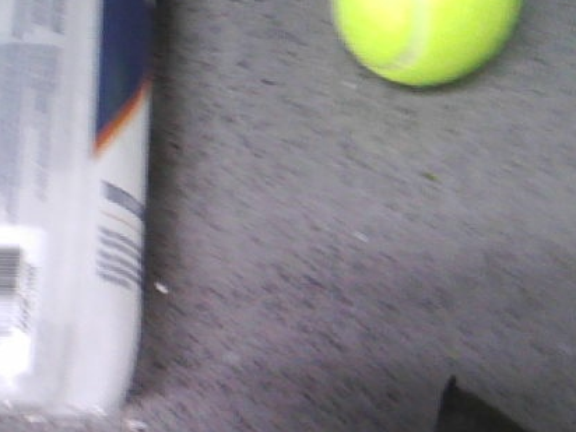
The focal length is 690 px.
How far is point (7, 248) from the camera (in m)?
0.219
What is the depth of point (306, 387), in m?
0.260
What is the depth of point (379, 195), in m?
0.279
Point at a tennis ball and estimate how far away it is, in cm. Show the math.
Pixel: (424, 10)
Edges: (333, 13), (517, 13)
Size in pixels = 517 - 333 = 184 px
Physical size ~ 6.8 cm
Depth = focal length * physical size / size in pixels = 690 * 6.8 / 184 = 25.5 cm
